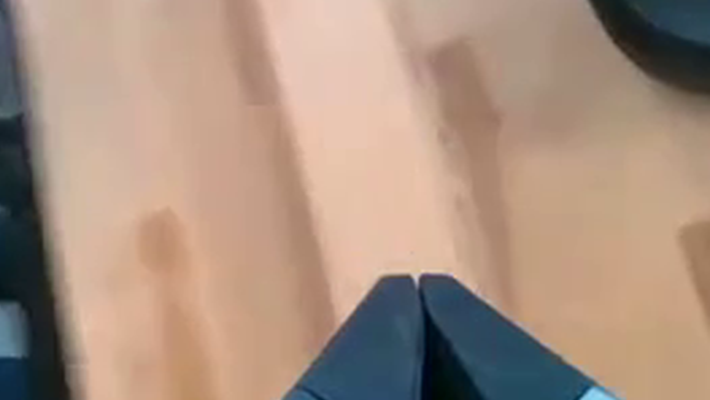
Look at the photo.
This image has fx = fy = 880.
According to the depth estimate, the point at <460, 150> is 224 mm from the camera.
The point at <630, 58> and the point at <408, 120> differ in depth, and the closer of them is the point at <630, 58>.
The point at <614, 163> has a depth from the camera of 207 mm.
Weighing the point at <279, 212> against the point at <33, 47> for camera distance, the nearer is the point at <279, 212>.
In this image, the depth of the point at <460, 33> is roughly 226 mm.
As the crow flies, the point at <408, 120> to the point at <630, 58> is 59 mm.
